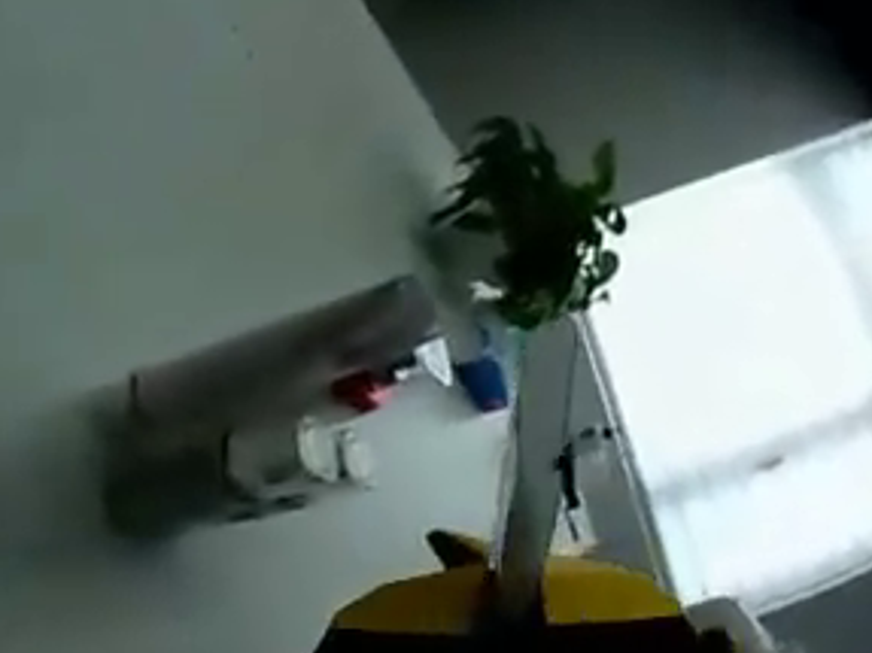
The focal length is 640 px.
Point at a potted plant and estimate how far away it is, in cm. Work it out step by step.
Position in the image: (548, 226)
Opposite edges: (507, 322), (547, 144)
Apparent size = √((547 - 507)² + (322 - 144)²) = 182 px
Actual size ≈ 33.5 cm
Depth = focal length · actual size / apparent size = 640 · 33.5 / 182 = 117.8 cm
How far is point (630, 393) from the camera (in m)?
2.518
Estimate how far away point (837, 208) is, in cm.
252.6
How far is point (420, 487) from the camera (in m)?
0.674
